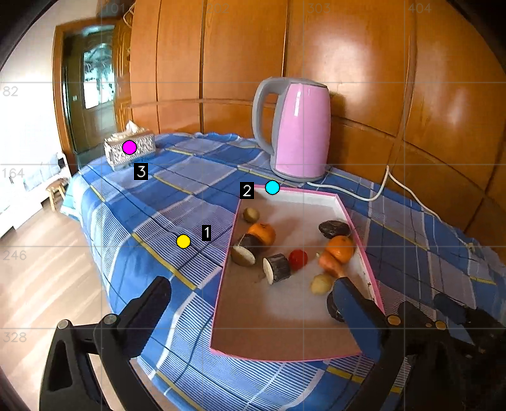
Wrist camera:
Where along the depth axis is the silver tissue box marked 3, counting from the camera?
19.6 inches

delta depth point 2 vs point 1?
3.6 inches

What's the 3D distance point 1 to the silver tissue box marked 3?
17.5 inches

